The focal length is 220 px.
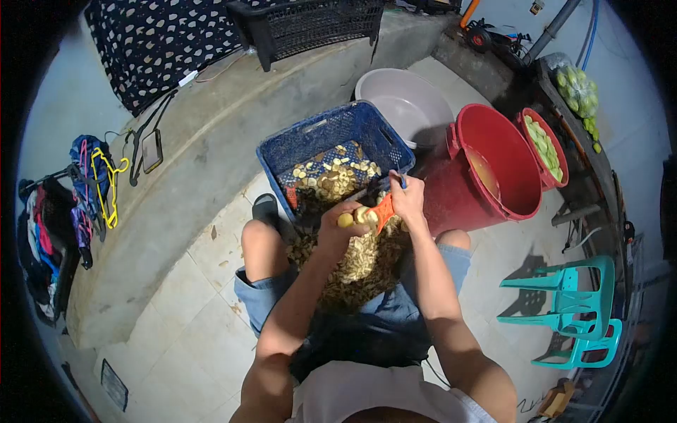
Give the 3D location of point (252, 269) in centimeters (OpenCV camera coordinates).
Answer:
(-19.6, 12.3, 40.7)

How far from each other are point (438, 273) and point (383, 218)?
0.529ft

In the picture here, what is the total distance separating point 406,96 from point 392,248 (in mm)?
946

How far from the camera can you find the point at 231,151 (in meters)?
0.694

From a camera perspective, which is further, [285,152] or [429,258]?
[285,152]

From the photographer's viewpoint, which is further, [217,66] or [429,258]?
[217,66]

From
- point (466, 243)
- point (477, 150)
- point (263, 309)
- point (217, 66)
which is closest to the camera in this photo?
point (263, 309)

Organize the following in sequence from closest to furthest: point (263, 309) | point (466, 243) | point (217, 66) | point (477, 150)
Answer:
point (263, 309), point (466, 243), point (217, 66), point (477, 150)

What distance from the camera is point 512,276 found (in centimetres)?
109.3

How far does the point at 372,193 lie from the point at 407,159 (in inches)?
7.65

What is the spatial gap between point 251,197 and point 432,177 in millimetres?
769

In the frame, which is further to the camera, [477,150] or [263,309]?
[477,150]

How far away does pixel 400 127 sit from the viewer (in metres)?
1.280

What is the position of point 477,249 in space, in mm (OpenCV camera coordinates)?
(704, 214, 1008)

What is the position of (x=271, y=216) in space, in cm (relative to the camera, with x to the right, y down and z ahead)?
(-33.0, 3.0, 90.3)

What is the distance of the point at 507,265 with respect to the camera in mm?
1044

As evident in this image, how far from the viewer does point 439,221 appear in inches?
32.85

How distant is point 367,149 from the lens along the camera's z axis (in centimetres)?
104.3

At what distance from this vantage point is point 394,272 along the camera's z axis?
3.099 feet

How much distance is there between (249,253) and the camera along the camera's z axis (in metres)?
0.411

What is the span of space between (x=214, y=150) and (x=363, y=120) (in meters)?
0.637

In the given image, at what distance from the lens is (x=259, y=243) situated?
1.360ft

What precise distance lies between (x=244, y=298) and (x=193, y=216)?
536 millimetres
